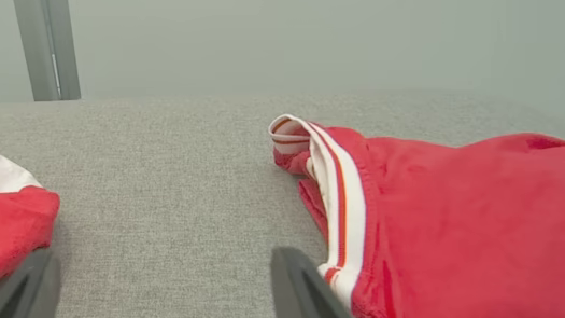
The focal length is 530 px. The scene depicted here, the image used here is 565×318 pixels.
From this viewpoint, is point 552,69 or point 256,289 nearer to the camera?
point 256,289

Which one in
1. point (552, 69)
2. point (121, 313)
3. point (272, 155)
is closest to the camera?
point (121, 313)

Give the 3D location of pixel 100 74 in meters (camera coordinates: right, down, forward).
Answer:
(-0.268, -0.129, 0.775)

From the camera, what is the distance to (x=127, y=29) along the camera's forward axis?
75.2 centimetres

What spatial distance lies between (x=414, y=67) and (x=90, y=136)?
57.9 cm

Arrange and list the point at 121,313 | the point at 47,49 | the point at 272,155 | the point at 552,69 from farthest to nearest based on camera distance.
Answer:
the point at 552,69
the point at 47,49
the point at 272,155
the point at 121,313

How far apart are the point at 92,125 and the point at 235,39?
1.373 feet

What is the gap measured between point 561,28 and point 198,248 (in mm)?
749

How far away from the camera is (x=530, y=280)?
24.9 centimetres

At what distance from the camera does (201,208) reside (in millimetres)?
305

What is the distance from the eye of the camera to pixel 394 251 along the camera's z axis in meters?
0.254

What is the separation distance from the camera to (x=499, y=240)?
0.271m

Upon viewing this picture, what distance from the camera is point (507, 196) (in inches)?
11.87

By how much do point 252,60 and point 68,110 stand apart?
407 mm

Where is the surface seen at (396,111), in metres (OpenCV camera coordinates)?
(0.087, -0.036, 0.469)

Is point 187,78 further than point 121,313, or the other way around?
point 187,78

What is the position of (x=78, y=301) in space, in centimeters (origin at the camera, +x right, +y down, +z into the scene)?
(-9.3, 6.6, 23.0)

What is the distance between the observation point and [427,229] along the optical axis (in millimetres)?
272

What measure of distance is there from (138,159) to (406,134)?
0.196 meters

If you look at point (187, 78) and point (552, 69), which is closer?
point (187, 78)

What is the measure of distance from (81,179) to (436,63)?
64.5 centimetres

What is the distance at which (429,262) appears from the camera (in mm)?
253

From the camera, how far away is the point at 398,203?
282 mm
